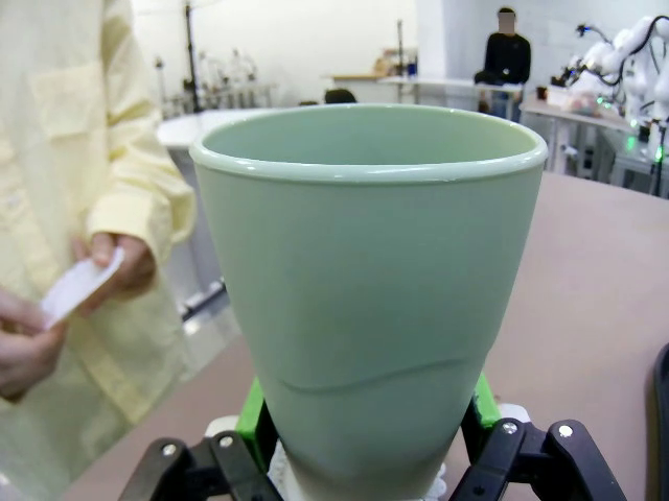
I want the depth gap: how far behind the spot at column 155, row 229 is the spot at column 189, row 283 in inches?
58.6 inches.
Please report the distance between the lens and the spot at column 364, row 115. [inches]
4.6 inches.
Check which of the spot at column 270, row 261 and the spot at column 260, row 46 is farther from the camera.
The spot at column 260, row 46.
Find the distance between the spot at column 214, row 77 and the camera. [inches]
178.7 inches.
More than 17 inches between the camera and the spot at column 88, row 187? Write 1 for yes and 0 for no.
0
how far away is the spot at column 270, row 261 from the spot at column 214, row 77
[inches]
208.8 inches.
